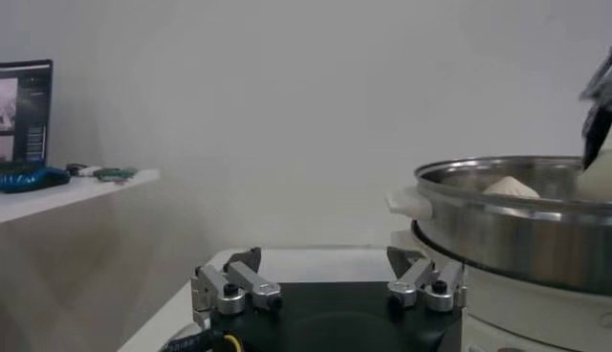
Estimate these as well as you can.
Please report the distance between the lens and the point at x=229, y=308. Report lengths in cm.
16 centimeters.

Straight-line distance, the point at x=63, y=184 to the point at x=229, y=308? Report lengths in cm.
52 centimeters.

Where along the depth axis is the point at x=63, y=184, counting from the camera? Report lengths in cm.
52 centimeters.

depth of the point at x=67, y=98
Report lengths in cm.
76 centimeters.

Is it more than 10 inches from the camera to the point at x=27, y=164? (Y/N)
Y.

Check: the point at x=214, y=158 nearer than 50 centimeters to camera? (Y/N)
N.

